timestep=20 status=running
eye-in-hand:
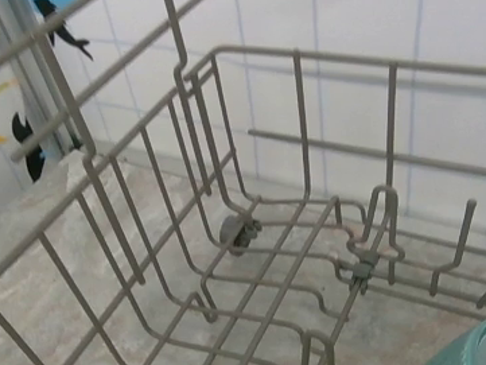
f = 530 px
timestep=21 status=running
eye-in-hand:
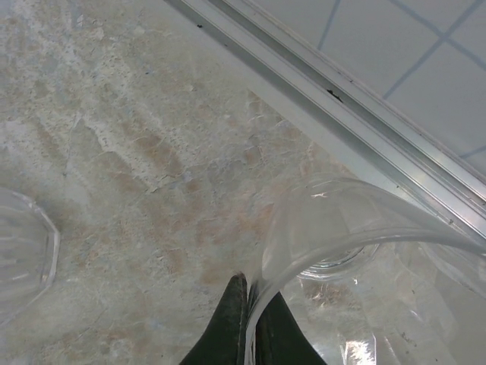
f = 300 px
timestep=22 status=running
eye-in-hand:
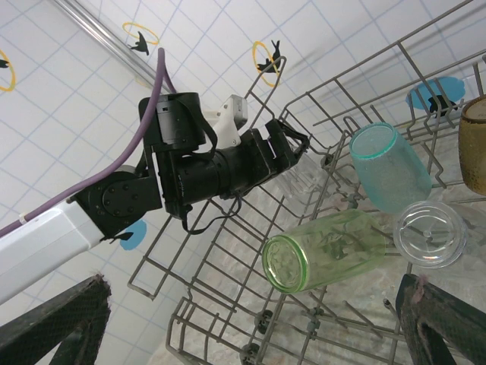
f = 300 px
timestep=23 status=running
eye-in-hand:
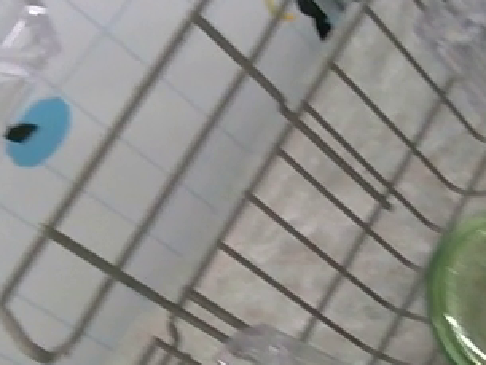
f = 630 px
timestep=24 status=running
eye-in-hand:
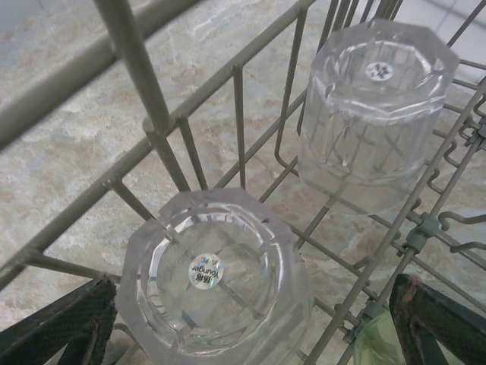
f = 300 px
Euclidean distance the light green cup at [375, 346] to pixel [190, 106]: 17.2 cm
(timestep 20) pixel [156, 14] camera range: 48.5 cm
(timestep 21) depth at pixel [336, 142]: 17.5 cm
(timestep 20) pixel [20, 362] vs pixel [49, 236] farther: pixel [49, 236]
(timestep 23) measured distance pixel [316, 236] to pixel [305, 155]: 12.0 cm
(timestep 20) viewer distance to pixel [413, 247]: 41.7 cm
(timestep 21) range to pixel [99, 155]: 16.6 cm
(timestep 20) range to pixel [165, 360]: 37.2 cm
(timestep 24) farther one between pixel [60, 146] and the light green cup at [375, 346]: pixel [60, 146]
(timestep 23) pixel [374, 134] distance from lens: 56.4 cm
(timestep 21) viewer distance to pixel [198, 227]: 15.8 cm
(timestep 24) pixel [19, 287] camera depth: 22.5 cm
